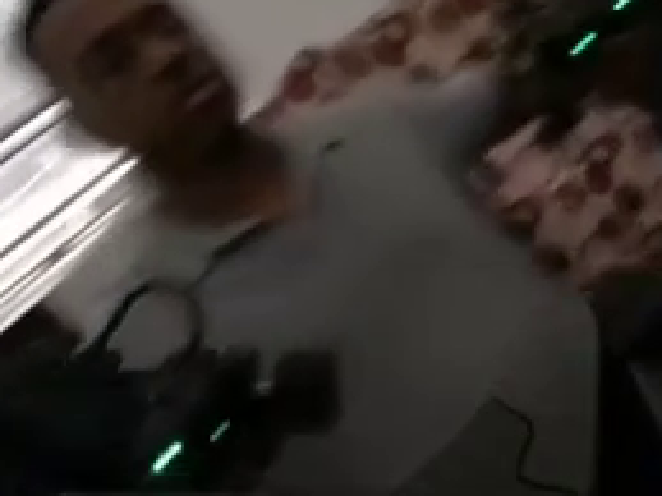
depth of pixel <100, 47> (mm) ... 865
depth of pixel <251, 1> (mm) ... 2772
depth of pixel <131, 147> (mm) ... 890
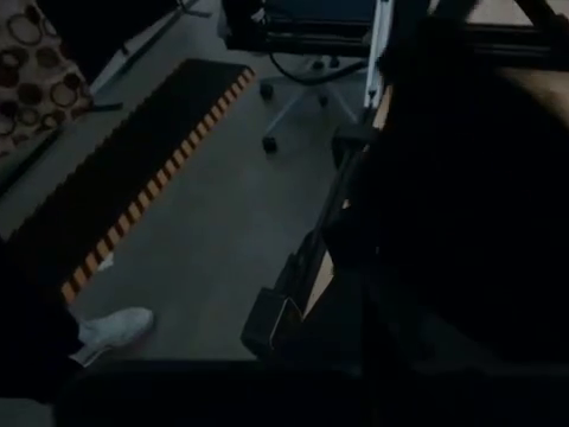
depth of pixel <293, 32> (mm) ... 602
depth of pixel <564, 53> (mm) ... 456
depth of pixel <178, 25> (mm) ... 2567
